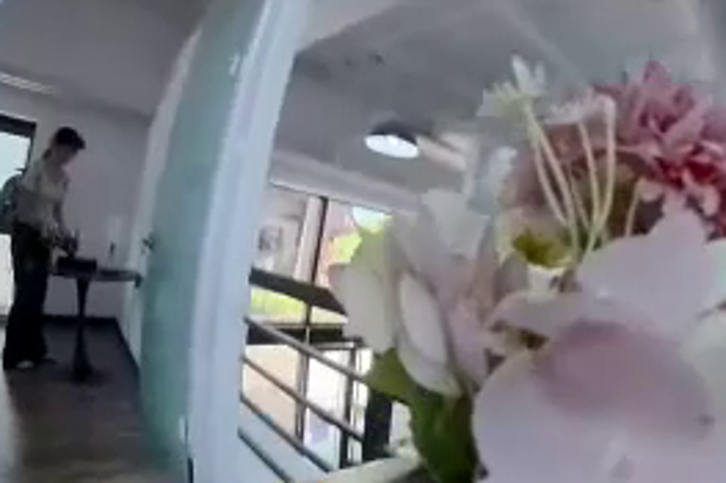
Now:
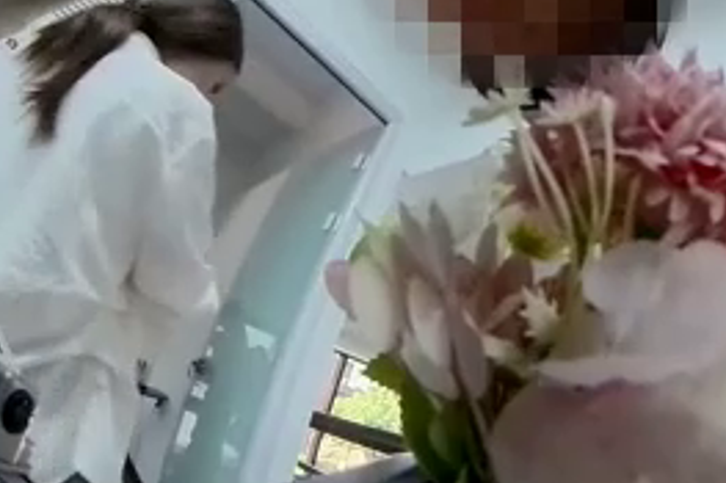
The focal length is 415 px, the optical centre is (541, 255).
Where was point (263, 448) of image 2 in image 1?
[206, 318]
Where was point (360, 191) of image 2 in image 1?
[263, 24]
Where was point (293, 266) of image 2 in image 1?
[208, 121]
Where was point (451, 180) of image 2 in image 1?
out of view
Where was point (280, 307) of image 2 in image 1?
[199, 168]
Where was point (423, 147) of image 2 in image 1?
out of view
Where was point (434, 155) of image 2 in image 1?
out of view
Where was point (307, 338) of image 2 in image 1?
[226, 195]
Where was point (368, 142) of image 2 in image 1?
out of view
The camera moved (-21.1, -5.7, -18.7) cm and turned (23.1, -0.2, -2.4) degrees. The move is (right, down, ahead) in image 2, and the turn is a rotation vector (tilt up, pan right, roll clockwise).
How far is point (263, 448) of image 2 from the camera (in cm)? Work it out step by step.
Same point in image 1: (206, 318)
Lens distortion: too large to triangulate
Estimated depth ≈ 121.6 cm
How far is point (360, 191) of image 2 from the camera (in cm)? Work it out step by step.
Same point in image 1: (263, 24)
Lens distortion: too large to triangulate
Estimated depth ≈ 164.3 cm
